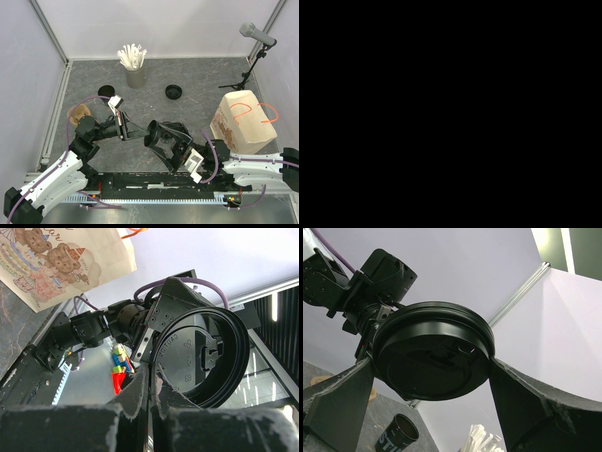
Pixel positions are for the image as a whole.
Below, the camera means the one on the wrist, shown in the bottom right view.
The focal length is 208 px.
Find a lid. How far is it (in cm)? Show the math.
Position in the image: (434, 350)
Opposite edges: (372, 351), (494, 351)
Apparent size = 494 - 372 = 122 px
Real size: about 8.4 cm
Depth = focal length * real size / apparent size = 208 * 8.4 / 122 = 14.3 cm
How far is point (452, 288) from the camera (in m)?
0.835
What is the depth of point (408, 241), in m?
0.671
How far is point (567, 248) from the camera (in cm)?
244.8
